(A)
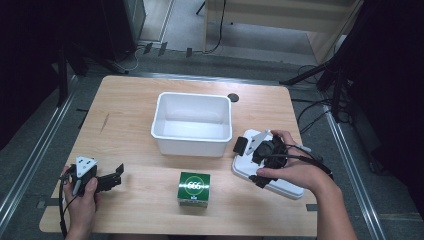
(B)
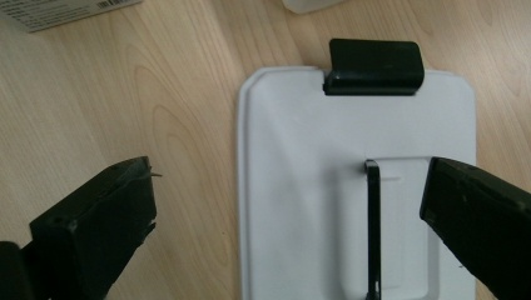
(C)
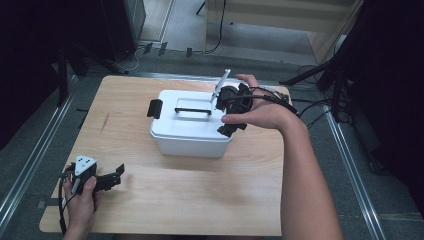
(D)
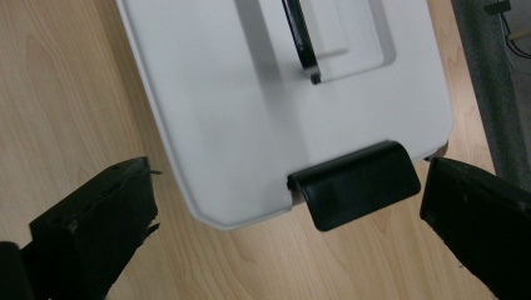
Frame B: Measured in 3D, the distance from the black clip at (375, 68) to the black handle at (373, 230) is 10.7 cm.
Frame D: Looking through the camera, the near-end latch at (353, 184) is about 14.3 cm away.
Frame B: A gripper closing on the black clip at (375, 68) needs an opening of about 3.5 cm.
